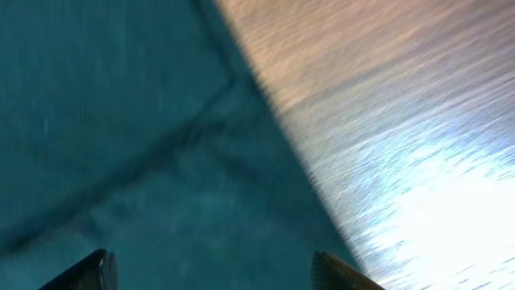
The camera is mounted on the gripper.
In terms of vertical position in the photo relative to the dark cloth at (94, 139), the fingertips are further down.
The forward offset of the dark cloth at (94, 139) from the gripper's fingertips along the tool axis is 7.4 cm.
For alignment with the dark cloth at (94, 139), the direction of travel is left.
